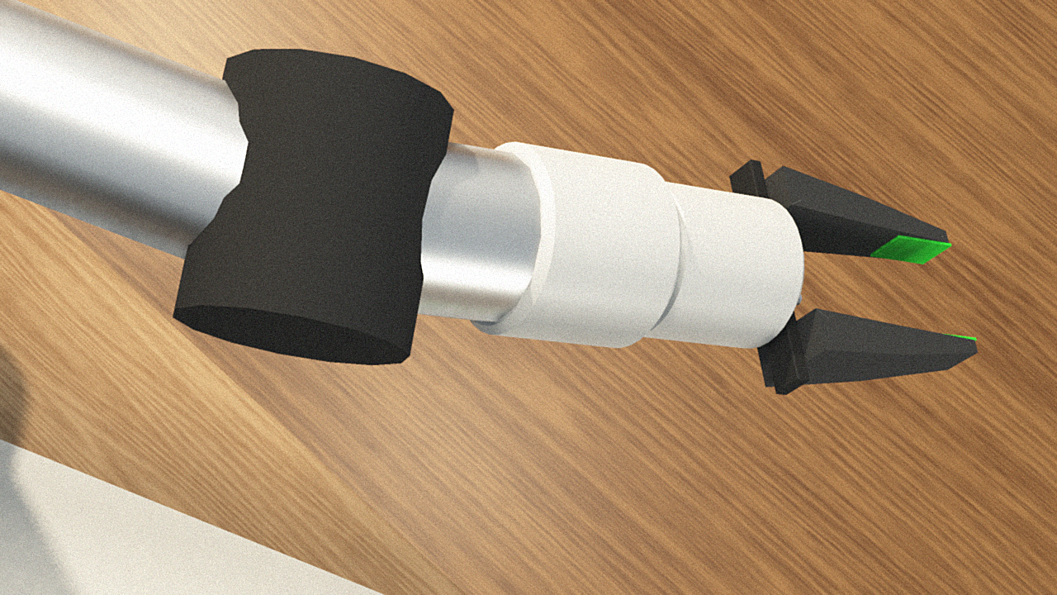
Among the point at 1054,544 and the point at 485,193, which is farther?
the point at 1054,544

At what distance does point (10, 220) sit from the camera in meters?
1.046

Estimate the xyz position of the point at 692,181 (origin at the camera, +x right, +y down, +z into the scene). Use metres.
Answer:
(0.158, -0.112, 1.834)

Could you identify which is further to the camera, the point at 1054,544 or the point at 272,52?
the point at 1054,544

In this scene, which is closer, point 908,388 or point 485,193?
point 485,193

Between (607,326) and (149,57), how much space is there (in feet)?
0.598

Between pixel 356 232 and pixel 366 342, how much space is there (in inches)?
1.49

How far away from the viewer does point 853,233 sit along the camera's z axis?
2.508 feet

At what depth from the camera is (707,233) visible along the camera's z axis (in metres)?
0.684

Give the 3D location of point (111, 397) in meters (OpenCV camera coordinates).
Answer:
(-0.224, 0.054, 1.026)

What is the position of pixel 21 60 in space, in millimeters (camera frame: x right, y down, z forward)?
(-159, -74, 596)

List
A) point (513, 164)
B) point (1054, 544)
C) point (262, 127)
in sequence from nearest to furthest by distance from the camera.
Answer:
point (262, 127)
point (513, 164)
point (1054, 544)

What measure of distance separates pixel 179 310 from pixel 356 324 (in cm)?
6.1

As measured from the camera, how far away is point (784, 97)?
1.854 metres

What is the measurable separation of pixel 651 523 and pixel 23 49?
48.47 inches

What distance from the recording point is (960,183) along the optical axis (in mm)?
1838

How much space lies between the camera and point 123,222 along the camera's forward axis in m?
0.611

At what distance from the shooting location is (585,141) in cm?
184.1

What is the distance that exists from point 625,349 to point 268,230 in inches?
48.11

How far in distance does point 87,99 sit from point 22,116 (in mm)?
21

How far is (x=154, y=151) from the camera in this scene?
0.598 metres

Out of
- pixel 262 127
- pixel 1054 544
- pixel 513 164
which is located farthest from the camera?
pixel 1054 544

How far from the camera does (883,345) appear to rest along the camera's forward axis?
0.731m
